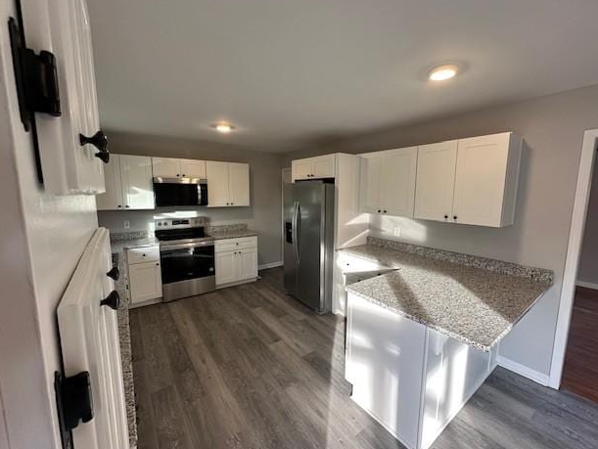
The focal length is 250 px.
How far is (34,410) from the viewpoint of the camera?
25cm

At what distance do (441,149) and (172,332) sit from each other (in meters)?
3.43

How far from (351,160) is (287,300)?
2155 mm

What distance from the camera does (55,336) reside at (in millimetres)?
311

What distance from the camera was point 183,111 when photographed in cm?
253

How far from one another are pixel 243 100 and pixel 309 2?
1242 mm

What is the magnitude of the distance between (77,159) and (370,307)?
175 centimetres

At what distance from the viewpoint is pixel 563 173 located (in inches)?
78.0

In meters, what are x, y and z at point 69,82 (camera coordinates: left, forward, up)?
(0.34, 0.38, 0.21)

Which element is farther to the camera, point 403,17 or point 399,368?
point 399,368

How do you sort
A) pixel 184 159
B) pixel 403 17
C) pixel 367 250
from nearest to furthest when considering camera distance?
pixel 403 17, pixel 367 250, pixel 184 159

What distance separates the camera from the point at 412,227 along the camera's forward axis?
2981mm

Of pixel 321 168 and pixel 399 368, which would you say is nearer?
pixel 399 368

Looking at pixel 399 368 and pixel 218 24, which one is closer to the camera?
pixel 218 24

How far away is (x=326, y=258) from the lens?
10.8ft

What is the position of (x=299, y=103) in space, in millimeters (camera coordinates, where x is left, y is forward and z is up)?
(-11, 2291, 1104)

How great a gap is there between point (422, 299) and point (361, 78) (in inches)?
63.0

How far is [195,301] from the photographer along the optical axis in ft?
12.0

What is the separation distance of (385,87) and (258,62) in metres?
0.98

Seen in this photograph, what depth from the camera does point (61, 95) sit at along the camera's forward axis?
325 mm

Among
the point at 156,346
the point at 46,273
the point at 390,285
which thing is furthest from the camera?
the point at 156,346

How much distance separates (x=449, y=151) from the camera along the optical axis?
2.34 m

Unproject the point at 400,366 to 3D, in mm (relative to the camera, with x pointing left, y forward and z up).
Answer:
(-647, 1613, -898)
